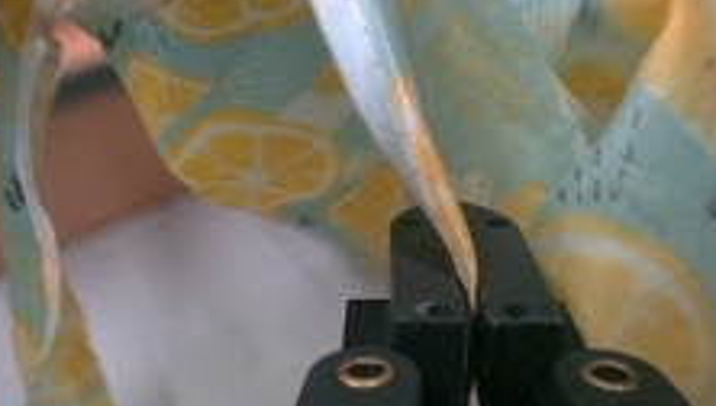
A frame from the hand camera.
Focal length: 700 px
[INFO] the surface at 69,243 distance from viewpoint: 31.9cm
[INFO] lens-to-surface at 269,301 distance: 29.2cm
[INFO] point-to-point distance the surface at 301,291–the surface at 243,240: 4.1cm
